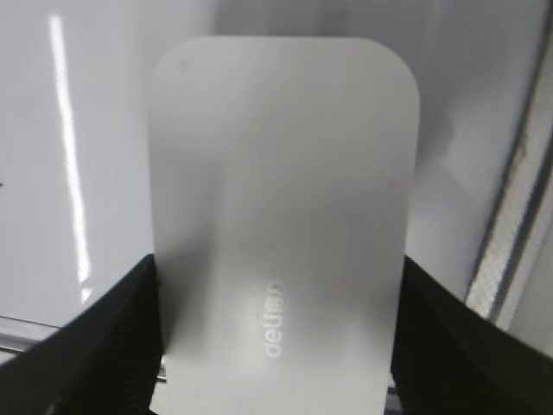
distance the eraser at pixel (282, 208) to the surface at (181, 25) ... 8 centimetres
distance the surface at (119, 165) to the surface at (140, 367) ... 10 centimetres
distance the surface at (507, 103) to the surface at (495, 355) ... 10 centimetres
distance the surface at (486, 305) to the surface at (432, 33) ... 11 centimetres
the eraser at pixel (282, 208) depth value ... 10 centimetres
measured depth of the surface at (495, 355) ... 7 centimetres
